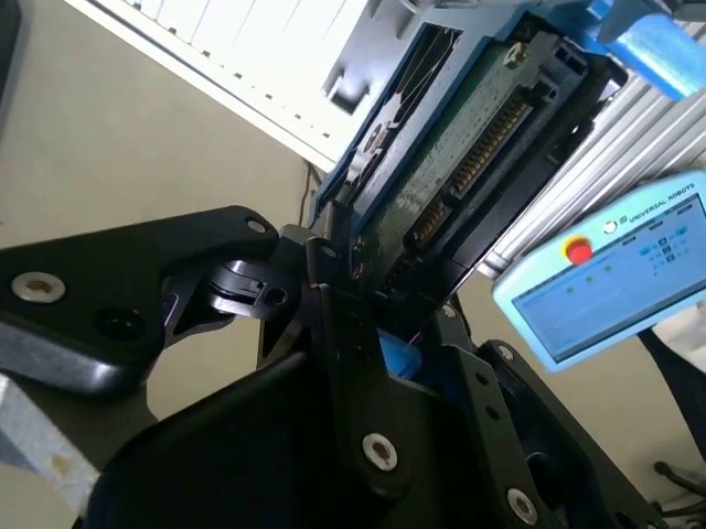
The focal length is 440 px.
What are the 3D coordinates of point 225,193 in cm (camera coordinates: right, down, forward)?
(-42.3, -24.8, 143.4)

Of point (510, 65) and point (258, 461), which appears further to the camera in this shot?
point (510, 65)

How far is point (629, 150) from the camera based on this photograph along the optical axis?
1.774 ft

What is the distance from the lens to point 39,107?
1299 millimetres

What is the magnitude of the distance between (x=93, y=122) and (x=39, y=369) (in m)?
1.540

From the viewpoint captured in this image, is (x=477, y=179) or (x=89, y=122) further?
(x=89, y=122)

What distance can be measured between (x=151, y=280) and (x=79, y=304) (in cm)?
1.3

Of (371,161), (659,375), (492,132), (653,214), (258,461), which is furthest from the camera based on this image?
(659,375)

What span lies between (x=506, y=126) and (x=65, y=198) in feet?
5.566

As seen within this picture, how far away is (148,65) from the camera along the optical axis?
4.050 feet

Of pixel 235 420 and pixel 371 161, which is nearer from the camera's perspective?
pixel 235 420

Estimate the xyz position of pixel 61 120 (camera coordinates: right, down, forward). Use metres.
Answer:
(-0.893, -0.452, 1.318)

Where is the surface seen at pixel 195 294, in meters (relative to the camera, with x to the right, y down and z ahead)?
(-0.035, 0.006, 0.097)

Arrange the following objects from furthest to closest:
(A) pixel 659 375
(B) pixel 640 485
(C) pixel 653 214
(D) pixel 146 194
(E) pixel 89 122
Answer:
(B) pixel 640 485
(A) pixel 659 375
(D) pixel 146 194
(E) pixel 89 122
(C) pixel 653 214

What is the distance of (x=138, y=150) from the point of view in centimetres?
136.3

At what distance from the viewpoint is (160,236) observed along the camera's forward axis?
8.6cm

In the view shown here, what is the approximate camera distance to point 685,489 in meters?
2.283

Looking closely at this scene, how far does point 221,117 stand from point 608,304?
1148 mm

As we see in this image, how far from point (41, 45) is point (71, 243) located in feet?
5.035

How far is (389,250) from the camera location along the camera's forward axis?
0.115m

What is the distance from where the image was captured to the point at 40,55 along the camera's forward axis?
1.224 metres

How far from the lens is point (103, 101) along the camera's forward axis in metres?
1.287
